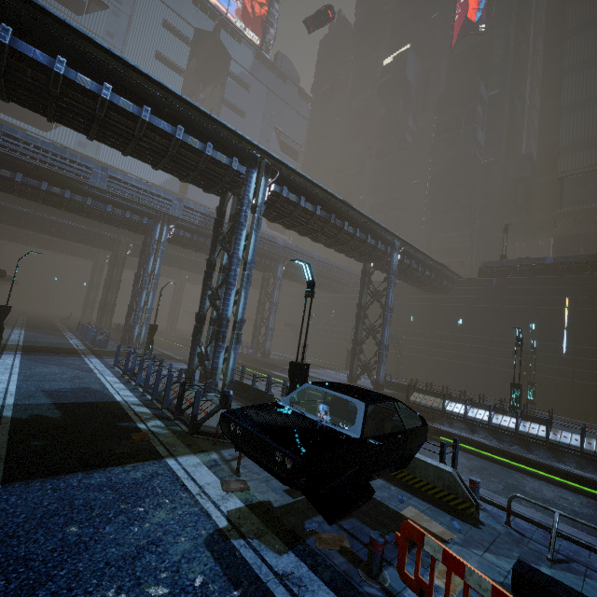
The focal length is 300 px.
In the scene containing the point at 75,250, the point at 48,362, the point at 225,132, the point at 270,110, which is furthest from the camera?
the point at 270,110

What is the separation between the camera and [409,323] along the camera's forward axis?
35906 millimetres

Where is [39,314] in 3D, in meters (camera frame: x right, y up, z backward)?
(-42.76, -2.70, -49.31)

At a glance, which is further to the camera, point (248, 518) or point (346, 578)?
point (248, 518)

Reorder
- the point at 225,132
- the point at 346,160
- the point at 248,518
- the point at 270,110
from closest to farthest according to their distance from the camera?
the point at 248,518 < the point at 225,132 < the point at 270,110 < the point at 346,160

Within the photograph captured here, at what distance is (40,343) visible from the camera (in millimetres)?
20750

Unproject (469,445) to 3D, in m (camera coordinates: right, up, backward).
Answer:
(8.54, -7.33, -14.90)

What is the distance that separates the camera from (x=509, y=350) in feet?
91.8

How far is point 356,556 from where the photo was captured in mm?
4828

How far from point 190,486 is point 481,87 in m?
63.5

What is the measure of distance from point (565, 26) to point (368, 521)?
2692 inches

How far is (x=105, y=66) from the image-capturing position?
10617mm

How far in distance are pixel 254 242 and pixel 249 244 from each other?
27 centimetres

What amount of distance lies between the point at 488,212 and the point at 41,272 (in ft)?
291

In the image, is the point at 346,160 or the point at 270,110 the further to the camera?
the point at 346,160

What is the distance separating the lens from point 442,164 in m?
50.0

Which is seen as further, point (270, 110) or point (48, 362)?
point (270, 110)

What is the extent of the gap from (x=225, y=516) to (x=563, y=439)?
54.2 ft

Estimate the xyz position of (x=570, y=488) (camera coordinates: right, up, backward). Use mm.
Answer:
(10817, -7552, -11875)

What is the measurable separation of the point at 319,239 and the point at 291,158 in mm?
56618

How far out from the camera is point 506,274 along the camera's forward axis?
2989cm

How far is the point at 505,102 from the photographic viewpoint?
47.7 meters

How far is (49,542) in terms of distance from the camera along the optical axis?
417cm
